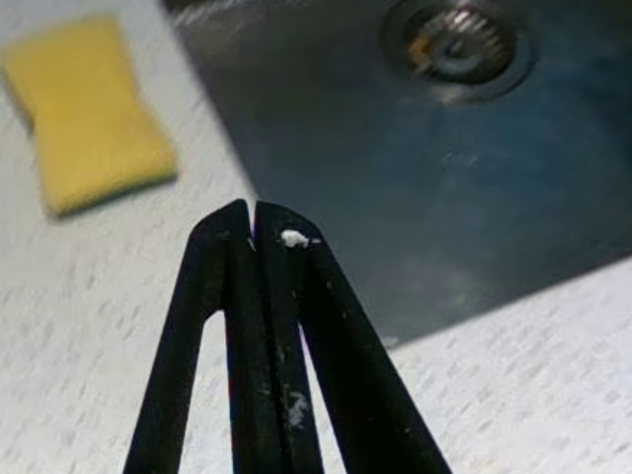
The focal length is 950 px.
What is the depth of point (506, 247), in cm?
65.9
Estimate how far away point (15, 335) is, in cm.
41.8
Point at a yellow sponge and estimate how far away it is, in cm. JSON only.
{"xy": [88, 110], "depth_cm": 44.3}
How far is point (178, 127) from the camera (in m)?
0.459
